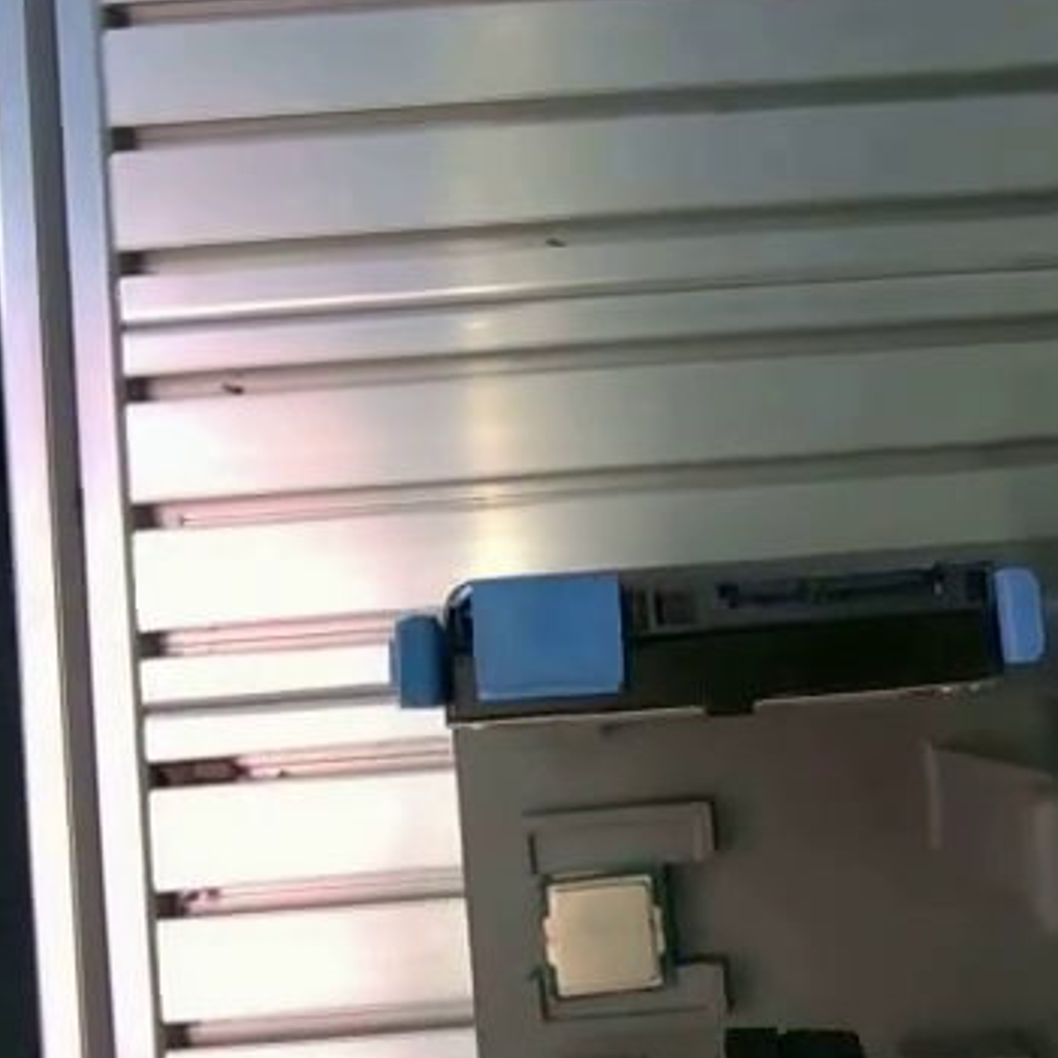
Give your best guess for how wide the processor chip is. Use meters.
0.034m
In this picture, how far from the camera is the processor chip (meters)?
0.346m
